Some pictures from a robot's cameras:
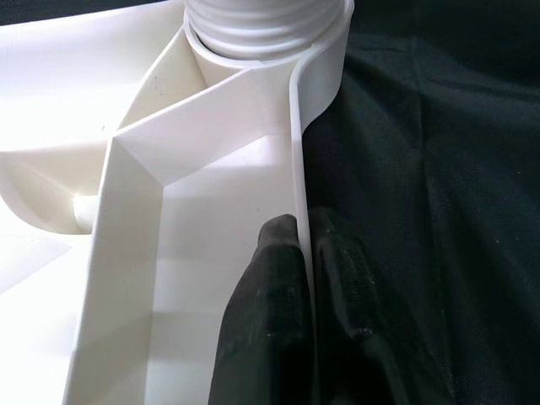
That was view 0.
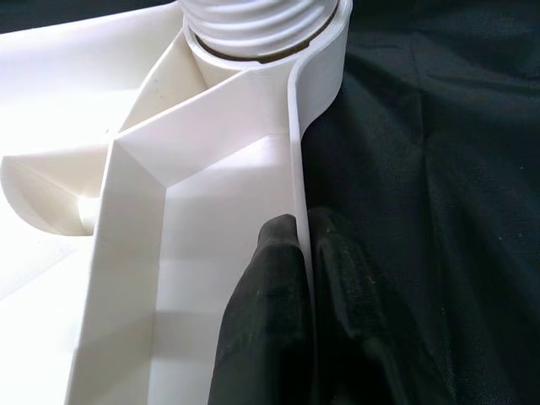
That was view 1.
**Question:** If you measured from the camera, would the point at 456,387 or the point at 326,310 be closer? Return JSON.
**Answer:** {"answer": "point at 326,310"}

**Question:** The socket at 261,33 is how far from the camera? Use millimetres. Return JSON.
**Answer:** {"answer_mm": 99}

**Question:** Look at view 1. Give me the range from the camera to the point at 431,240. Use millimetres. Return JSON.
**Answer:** {"answer_mm": 103}

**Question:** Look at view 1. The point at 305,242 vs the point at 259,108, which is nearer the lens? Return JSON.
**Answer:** {"answer": "point at 305,242"}

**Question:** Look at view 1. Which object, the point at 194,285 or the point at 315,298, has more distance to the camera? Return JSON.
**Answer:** {"answer": "point at 194,285"}

